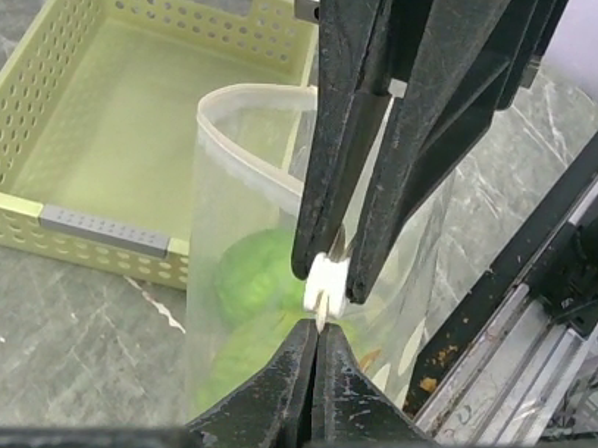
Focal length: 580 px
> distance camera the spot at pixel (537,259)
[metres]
0.561 m.
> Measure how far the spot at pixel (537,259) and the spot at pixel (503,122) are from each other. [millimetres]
181 mm.
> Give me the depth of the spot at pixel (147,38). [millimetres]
589 mm.
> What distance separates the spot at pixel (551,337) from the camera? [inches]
20.2 in.
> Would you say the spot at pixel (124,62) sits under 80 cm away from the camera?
Yes.
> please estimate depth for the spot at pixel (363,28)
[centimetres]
12.8 cm.
